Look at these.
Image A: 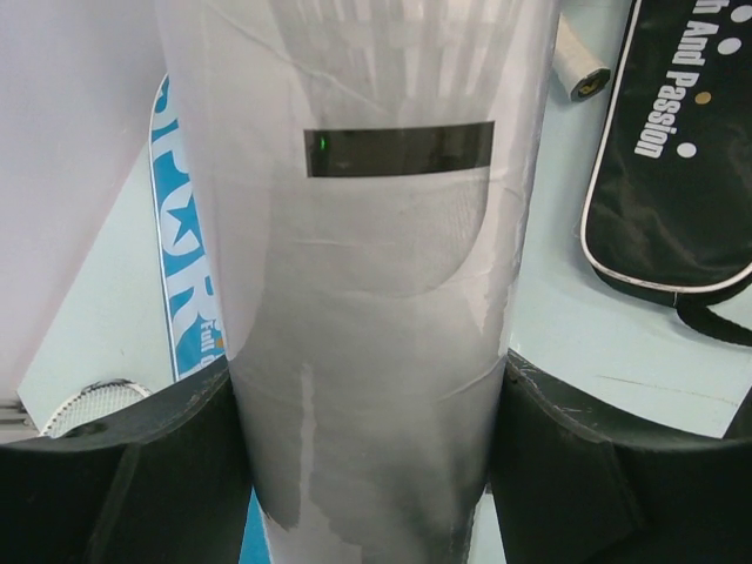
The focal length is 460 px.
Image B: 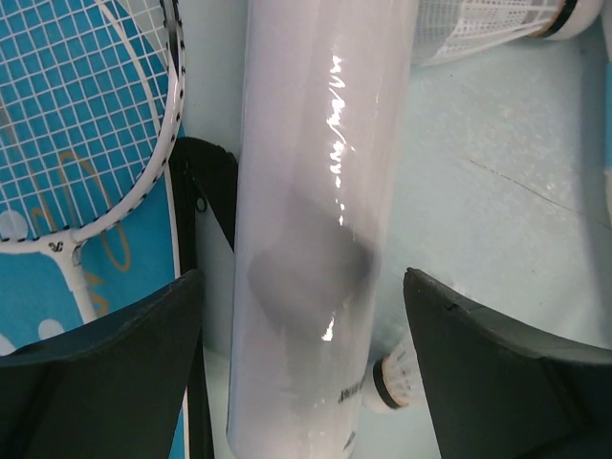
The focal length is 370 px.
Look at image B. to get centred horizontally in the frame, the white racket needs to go right.
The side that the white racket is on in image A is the right.
